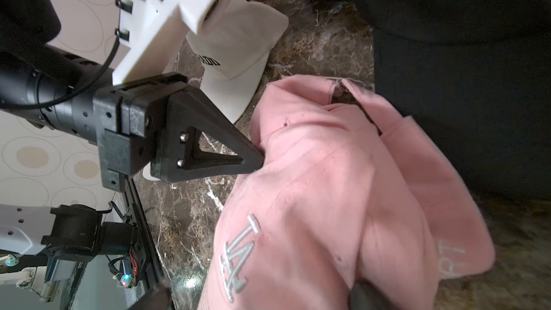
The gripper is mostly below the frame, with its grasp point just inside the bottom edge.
To get my fingers lined up with the off-white cap, which way and how far do I move sideways?
40 mm left, approximately.
Teleop check — nudging the hand 100 mm forward, would it still be short of the off-white cap? Return a boolean.
True
